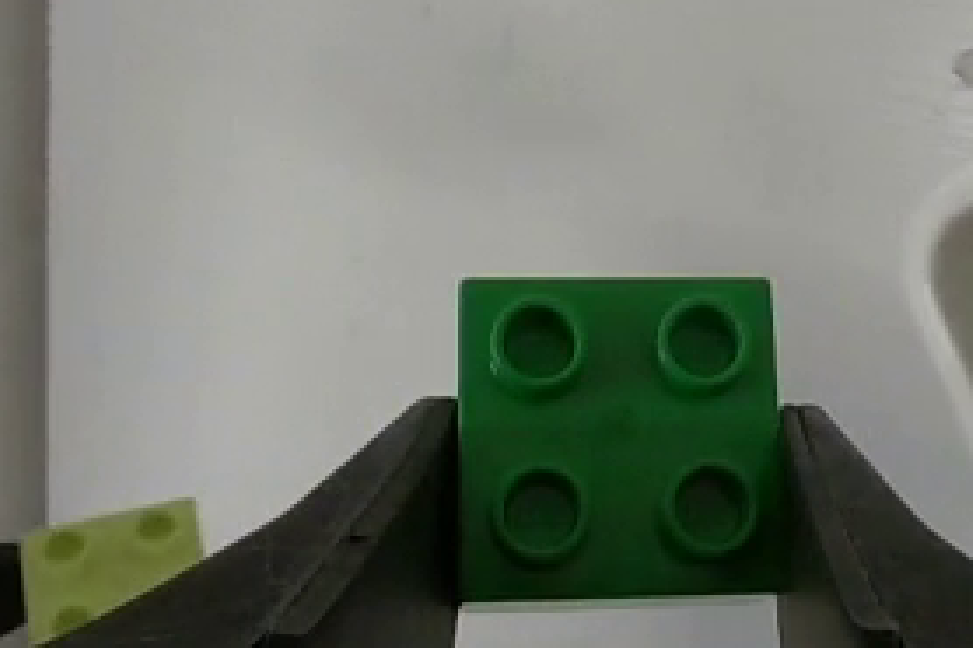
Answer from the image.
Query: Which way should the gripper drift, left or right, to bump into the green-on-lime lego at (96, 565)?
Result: left
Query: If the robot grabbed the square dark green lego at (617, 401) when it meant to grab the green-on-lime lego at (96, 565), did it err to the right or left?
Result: right
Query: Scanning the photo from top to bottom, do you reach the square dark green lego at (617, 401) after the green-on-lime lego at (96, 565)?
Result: no
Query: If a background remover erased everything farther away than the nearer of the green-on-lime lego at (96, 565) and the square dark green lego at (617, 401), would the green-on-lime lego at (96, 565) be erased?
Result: yes
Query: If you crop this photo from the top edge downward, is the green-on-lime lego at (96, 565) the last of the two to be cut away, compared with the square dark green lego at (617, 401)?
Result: yes
